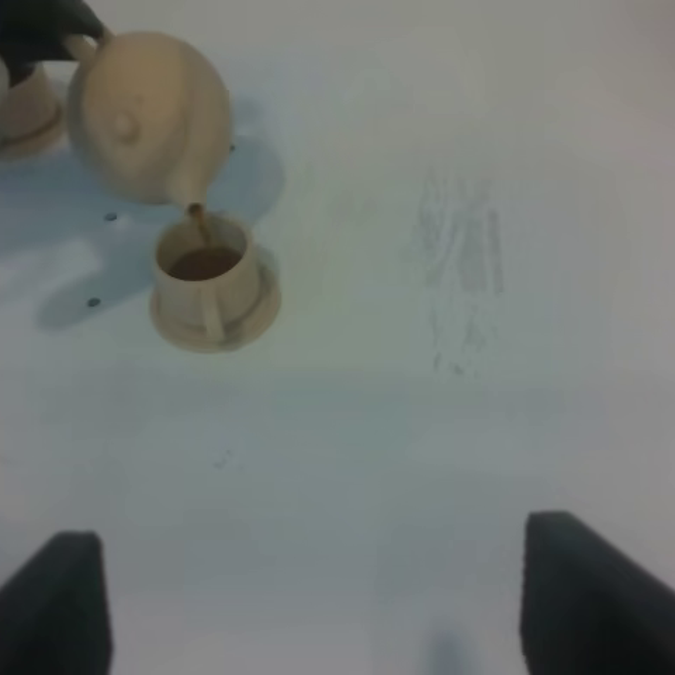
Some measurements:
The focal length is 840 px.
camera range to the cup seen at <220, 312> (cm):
43.2
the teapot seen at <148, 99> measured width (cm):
7.2
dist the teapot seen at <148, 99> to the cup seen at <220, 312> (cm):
11.7
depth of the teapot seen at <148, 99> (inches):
14.2
